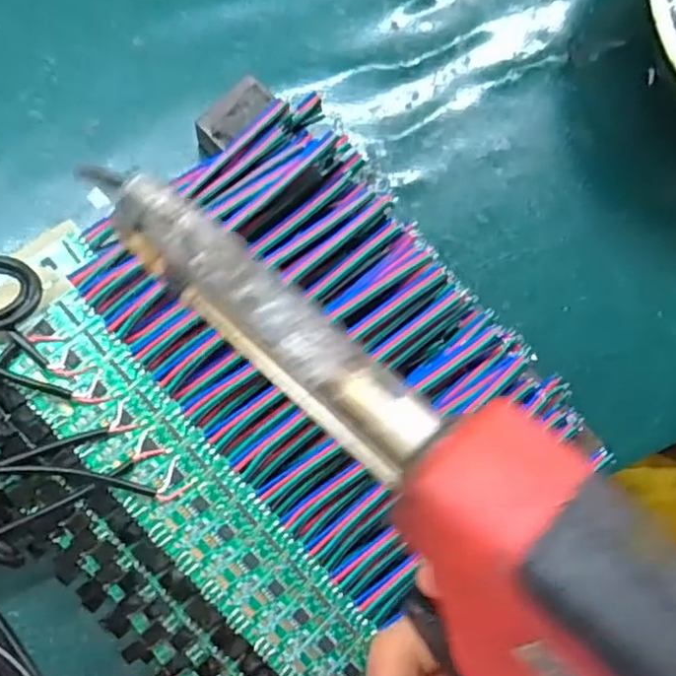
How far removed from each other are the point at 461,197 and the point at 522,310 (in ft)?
0.17

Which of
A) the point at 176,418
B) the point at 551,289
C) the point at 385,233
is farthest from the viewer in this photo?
the point at 551,289

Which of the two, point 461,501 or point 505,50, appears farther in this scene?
point 505,50

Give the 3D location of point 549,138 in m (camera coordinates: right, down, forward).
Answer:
(0.087, -0.081, 0.290)

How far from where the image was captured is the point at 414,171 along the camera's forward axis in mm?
277

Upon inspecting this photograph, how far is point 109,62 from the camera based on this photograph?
267 mm

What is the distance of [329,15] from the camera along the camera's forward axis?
28.3 centimetres

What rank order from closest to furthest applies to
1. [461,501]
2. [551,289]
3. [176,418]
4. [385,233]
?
1. [461,501]
2. [176,418]
3. [385,233]
4. [551,289]

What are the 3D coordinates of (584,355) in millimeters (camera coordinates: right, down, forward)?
(100, 8, 276)

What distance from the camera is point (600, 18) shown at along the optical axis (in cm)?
30.4

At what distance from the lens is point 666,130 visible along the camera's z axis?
0.30m

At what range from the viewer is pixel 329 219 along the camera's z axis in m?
0.23

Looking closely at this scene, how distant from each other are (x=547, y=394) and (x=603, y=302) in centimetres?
6.6

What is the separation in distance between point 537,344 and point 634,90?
11.9 cm

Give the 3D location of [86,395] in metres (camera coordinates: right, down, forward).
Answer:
(-0.078, 0.019, 0.205)

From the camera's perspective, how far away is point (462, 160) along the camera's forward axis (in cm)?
28.3

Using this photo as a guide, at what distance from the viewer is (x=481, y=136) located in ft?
0.94

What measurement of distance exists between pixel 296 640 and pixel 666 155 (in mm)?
253

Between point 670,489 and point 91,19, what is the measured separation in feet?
2.88

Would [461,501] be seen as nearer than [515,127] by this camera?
Yes

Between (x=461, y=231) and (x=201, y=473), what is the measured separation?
143mm

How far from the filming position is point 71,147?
0.854ft
